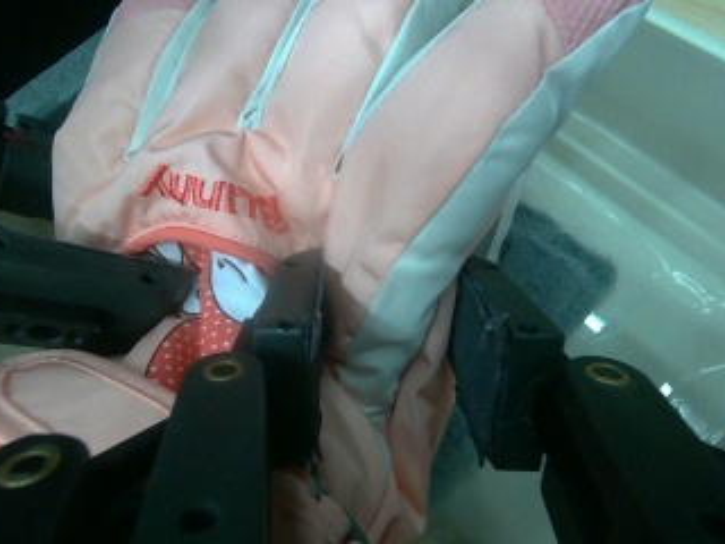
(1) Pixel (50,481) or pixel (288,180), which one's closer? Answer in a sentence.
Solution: The closer one is pixel (50,481).
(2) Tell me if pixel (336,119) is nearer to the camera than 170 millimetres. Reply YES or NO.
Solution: YES
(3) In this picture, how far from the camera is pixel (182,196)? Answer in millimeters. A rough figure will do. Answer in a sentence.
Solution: It's 98 millimetres away.
